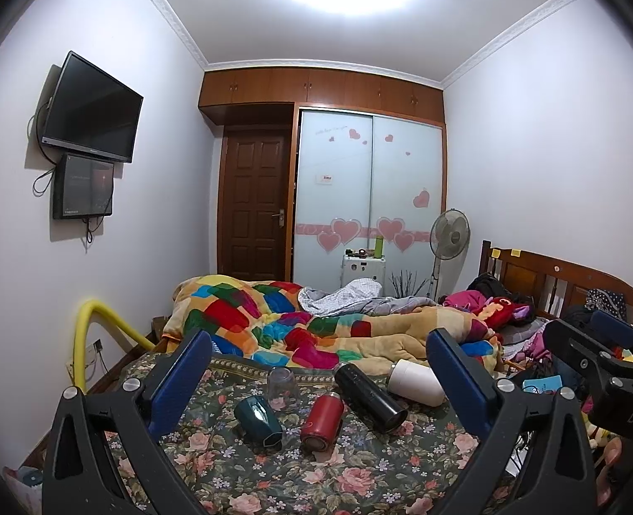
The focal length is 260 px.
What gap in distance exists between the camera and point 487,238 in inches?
65.03

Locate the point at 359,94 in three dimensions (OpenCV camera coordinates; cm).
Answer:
(41.1, -158.0, 211.4)

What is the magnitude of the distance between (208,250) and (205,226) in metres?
0.300

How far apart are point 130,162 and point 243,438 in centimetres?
151.0

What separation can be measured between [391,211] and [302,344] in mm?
1824

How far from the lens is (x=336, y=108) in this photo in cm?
212.8

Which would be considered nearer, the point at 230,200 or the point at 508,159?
the point at 508,159

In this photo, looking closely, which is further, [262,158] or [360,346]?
[262,158]

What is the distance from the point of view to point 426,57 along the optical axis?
1652mm

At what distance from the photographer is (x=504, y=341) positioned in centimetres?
96.2

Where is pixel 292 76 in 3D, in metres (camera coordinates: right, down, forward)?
(-0.240, -1.769, 2.054)

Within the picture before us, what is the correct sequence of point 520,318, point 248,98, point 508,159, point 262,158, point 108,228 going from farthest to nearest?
1. point 262,158
2. point 248,98
3. point 508,159
4. point 108,228
5. point 520,318

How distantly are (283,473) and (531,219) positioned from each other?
5.607 feet

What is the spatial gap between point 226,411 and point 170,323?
60.6 cm

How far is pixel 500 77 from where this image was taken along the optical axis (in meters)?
1.178

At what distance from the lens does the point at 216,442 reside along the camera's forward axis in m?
0.354

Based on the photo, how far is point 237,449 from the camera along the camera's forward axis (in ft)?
1.147

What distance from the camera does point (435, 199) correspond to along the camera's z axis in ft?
7.628

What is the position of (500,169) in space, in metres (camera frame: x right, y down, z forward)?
(1.329, -0.636, 1.436)

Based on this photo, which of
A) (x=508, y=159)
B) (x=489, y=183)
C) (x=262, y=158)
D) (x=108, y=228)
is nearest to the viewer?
(x=108, y=228)

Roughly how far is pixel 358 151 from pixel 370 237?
0.826 m

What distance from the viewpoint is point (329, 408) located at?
41.3 centimetres
